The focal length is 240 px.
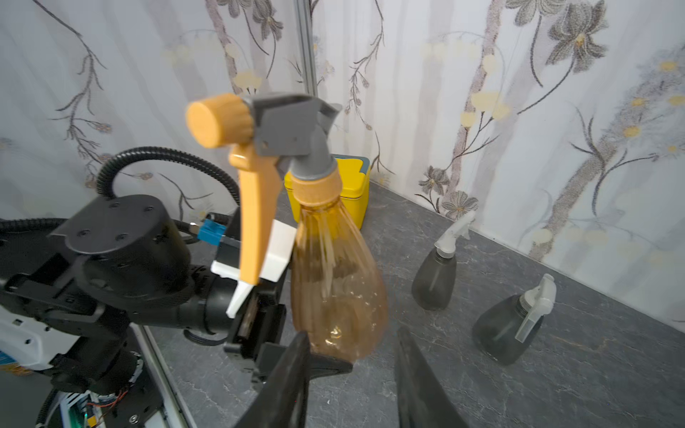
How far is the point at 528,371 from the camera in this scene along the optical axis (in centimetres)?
43.9

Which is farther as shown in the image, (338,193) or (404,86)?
(404,86)

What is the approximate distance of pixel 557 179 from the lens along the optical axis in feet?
1.735

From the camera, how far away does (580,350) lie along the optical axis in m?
0.461

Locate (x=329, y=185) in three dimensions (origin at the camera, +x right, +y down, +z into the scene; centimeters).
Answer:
(-1.1, -1.2, 14.2)

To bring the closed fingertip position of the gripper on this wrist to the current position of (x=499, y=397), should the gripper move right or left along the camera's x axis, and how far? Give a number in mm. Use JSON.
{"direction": "right", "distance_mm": 259}

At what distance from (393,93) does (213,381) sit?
2.475 ft

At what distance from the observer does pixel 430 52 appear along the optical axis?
1.928 feet

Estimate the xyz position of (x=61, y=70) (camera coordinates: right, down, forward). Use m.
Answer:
(-0.542, -0.242, 0.458)

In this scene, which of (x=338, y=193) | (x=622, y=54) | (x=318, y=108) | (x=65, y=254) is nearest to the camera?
(x=318, y=108)

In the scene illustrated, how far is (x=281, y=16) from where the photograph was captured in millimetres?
708

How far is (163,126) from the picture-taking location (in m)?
0.605

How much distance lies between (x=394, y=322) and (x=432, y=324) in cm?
8.0

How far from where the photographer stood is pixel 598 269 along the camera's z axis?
0.550m

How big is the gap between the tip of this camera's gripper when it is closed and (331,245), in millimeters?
69

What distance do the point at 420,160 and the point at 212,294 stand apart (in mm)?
658

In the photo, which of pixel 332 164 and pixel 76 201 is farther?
pixel 76 201

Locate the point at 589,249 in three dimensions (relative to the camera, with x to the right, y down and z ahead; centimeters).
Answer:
(54.5, 8.7, 54.3)

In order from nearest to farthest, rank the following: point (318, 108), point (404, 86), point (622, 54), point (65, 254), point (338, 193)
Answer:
point (318, 108), point (338, 193), point (65, 254), point (622, 54), point (404, 86)

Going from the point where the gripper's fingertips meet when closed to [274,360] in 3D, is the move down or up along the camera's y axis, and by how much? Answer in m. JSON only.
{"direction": "down", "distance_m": 0.057}

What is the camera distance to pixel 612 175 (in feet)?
1.533

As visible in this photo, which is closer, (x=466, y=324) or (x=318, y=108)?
(x=318, y=108)

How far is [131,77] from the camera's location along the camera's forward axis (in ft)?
1.736

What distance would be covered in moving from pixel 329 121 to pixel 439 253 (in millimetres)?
380

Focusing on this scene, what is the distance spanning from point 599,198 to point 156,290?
73.8 cm

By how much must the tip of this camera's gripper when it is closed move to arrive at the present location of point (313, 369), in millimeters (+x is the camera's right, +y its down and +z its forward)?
(-28, 71, 100)

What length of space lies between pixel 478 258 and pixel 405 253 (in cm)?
18.4
